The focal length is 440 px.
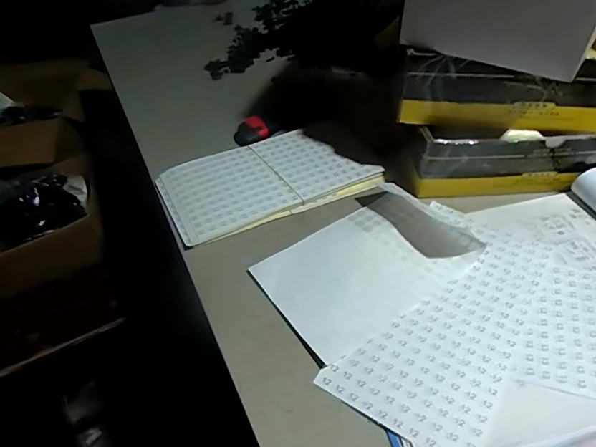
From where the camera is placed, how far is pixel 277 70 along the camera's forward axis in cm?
71.1

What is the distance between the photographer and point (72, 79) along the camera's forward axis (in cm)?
105.4

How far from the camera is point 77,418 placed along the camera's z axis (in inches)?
37.13

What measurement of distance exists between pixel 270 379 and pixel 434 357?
0.130 meters

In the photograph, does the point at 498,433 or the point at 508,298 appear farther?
the point at 508,298

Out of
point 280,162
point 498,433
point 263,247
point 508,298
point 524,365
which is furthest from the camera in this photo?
point 280,162

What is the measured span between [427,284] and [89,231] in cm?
66.9

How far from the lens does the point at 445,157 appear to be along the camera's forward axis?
43.9 cm

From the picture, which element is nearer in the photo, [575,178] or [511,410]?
[511,410]

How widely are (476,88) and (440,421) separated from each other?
11.43 inches

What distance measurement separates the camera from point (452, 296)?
1.249 ft

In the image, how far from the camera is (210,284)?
40.7 cm

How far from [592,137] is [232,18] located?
64.2 cm

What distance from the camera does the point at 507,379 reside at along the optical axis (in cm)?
33.0

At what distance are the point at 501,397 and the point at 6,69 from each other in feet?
4.221

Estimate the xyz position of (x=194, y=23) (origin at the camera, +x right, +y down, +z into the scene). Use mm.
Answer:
(-193, -373, 816)

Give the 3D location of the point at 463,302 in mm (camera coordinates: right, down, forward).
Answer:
(143, 68, 377)

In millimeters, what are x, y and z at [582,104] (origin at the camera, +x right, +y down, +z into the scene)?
(264, -110, 405)

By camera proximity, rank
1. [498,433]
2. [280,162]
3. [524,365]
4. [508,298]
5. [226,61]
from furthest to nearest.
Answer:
[226,61], [280,162], [508,298], [524,365], [498,433]

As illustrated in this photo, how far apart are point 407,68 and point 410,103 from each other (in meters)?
0.032

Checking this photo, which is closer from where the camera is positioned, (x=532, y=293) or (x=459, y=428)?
(x=459, y=428)

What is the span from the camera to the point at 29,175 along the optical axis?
0.774m

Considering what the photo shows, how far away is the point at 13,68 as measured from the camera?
1099mm
